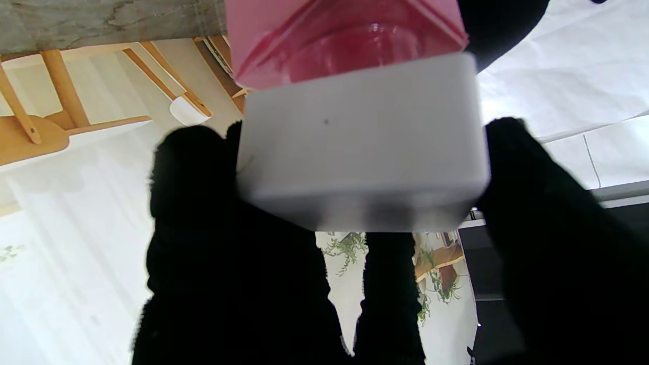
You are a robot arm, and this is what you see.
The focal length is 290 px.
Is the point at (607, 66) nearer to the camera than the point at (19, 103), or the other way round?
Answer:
The point at (19, 103) is closest.
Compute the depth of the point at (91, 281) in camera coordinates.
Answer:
28.6 centimetres from the camera.
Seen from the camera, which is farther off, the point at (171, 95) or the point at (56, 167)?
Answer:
Looks like the point at (171, 95).
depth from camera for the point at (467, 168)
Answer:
The camera is 6.1 centimetres from the point at (467, 168).
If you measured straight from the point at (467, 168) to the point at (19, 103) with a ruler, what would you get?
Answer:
Somewhere around 44.6 centimetres.
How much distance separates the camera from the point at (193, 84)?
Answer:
That's 44.1 centimetres.
